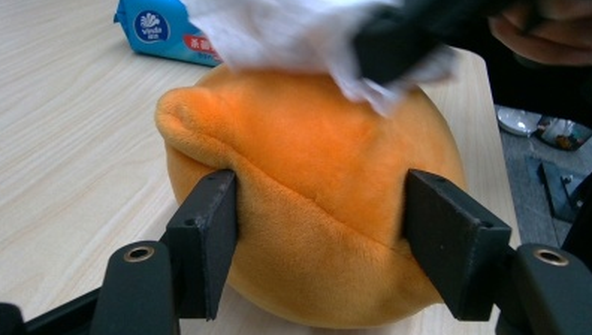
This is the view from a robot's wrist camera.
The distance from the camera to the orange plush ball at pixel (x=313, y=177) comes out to 3.6 inches.
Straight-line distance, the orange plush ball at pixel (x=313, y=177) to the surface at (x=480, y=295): 1.9 inches.
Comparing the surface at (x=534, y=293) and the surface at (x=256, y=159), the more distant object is the surface at (x=256, y=159).
